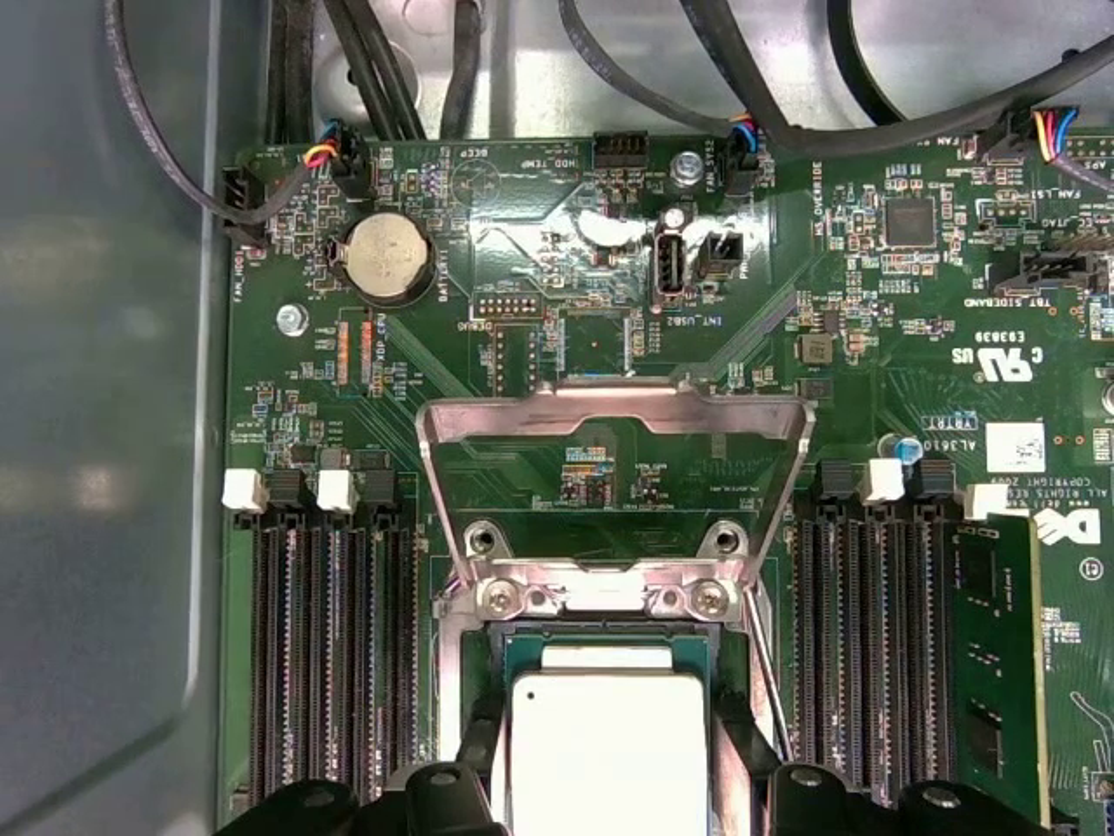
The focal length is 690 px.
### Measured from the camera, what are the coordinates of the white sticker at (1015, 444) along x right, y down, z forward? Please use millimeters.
106, 4, 157

